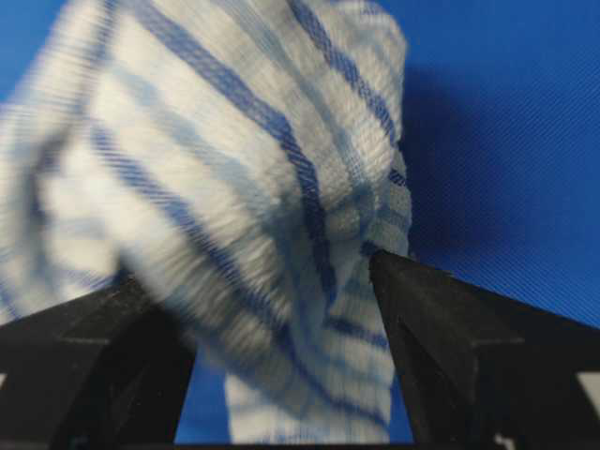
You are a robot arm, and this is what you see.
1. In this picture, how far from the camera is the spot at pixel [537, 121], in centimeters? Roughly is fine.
22
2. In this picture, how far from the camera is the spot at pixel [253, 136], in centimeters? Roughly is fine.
9
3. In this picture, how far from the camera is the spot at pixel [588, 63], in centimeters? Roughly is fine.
22
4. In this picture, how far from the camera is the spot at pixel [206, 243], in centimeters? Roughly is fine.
11
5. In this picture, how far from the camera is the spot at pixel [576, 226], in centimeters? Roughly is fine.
21
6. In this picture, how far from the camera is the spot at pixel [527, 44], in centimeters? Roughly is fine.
22
